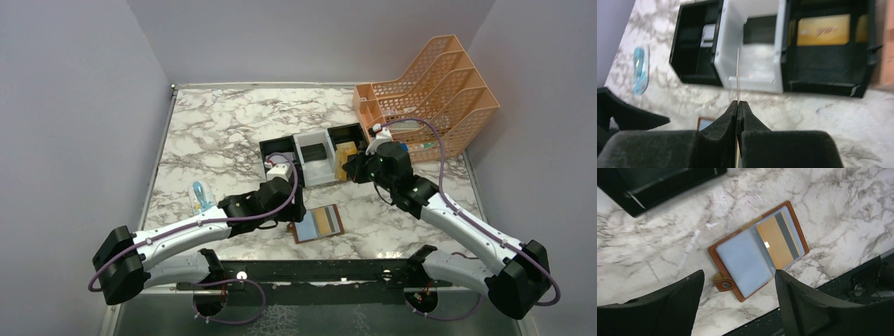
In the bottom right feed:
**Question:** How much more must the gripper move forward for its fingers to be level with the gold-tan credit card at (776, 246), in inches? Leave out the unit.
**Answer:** 3.4

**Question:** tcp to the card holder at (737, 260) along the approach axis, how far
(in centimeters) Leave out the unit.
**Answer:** 5.5

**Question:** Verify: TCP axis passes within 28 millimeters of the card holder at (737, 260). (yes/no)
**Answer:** no

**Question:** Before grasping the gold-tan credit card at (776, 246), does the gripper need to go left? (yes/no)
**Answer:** no

